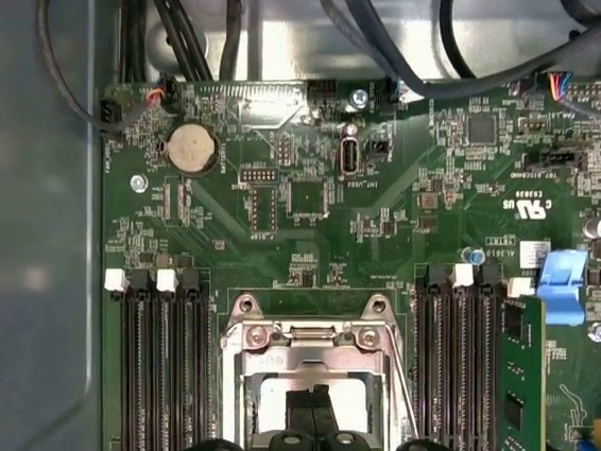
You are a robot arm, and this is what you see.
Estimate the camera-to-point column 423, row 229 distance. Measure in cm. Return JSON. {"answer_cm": 18.0}
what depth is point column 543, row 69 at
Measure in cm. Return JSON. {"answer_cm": 17.3}
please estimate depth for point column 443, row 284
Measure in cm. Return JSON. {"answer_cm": 16.5}
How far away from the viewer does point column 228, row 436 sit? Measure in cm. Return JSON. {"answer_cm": 17.4}
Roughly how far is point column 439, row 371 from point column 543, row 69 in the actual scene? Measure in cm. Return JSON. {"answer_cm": 13.0}
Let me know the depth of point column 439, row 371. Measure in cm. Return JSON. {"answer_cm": 17.5}
